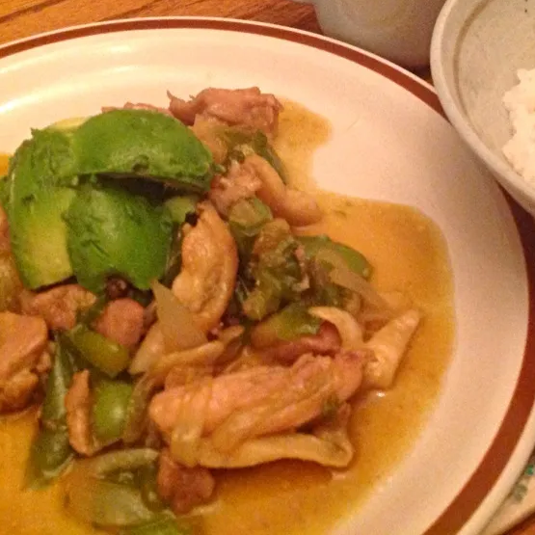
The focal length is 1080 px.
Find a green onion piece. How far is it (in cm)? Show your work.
Position in the image: (53, 422)
Opposite edges: (40, 488), (65, 339)
Apparent span = sqrt((65 - 40)**2 + (488 - 339)**2) = 151 px
Physical span ~ 5.4 cm
Distance from the camera = focal length * physical span / apparent span = 1080 * 5.4 / 151 = 38.6 cm
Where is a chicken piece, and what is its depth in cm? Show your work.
Position in the image: (259, 397)
Opposite edges: (153, 422), (361, 376)
Apparent span = sqrt((361 - 153)**2 + (422 - 376)**2) = 213 px
Physical span ~ 7.5 cm
Distance from the camera = focal length * physical span / apparent span = 1080 * 7.5 / 213 = 38.0 cm
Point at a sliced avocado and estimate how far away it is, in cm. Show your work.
Position in the image: (40, 205)
Opposite edges: (39, 286), (42, 130)
Apparent span = sqrt((42 - 39)**2 + (286 - 130)**2) = 156 px
Physical span ~ 6.0 cm
Distance from the camera = focal length * physical span / apparent span = 1080 * 6.0 / 156 = 41.5 cm
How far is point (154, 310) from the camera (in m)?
0.406
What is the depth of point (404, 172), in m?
0.473
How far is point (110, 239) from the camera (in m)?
0.399
